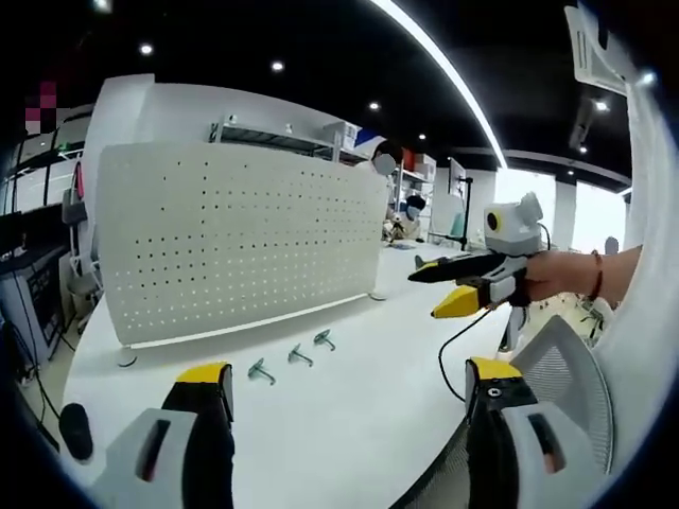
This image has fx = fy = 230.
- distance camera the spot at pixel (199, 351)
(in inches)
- roughly 12.9 inches
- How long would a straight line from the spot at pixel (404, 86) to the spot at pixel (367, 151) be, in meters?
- roughly 1.489 meters
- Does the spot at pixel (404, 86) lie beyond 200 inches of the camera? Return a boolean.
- false
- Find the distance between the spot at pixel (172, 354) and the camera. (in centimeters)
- roughly 29.3 centimeters
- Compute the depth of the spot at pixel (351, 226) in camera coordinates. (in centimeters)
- roughly 58.8 centimeters
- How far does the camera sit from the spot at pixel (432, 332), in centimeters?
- roughly 49.2 centimeters
